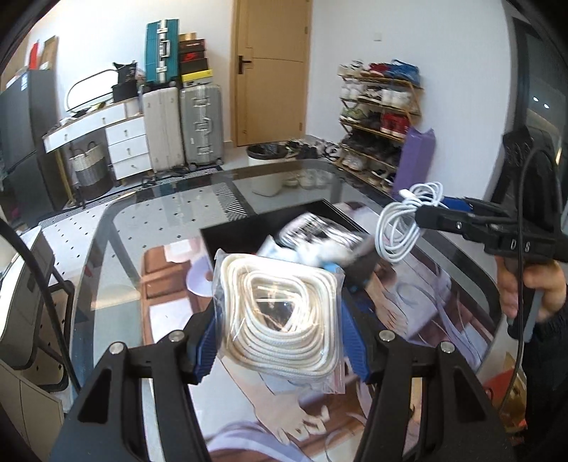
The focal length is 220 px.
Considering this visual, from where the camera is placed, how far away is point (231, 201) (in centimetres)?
46.4

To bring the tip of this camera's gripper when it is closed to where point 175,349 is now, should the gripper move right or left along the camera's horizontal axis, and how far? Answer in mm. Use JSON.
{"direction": "left", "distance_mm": 39}

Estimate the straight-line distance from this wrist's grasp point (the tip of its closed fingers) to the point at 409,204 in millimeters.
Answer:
127

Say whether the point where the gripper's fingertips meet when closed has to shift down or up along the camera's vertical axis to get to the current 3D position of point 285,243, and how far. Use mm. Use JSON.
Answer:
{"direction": "up", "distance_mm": 26}

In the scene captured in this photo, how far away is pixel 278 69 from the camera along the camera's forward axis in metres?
1.893

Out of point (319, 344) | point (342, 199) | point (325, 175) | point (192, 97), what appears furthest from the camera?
point (192, 97)

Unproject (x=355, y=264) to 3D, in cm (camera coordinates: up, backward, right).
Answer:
(-2.9, -21.2, 7.4)

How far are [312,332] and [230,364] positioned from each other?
0.138m

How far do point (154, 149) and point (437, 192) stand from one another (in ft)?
6.130

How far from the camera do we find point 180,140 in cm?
152.7

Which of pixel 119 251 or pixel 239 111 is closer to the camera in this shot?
pixel 119 251

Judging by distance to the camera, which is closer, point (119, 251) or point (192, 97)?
point (119, 251)

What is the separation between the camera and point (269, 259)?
123mm

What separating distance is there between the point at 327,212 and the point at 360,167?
168.8 cm

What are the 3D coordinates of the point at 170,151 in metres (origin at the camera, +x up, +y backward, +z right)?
(0.697, -1.537, -0.933)

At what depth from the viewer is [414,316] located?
0.233 m

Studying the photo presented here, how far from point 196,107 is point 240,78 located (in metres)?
0.768

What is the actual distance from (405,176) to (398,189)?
4.79 inches

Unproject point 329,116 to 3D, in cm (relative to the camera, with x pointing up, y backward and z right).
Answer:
(130.1, -208.8, 51.2)

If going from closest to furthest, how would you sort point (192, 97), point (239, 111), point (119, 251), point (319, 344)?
point (319, 344) < point (119, 251) < point (192, 97) < point (239, 111)

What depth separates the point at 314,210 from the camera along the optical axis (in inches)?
11.94

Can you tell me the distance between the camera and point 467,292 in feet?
0.844

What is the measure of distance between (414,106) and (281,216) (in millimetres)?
1547

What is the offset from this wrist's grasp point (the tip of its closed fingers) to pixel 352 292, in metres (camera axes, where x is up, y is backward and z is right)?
(-0.034, -0.122, 0.086)

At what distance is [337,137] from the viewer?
2.099 metres

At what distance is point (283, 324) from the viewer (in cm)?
10.0

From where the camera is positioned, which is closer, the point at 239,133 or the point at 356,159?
the point at 356,159
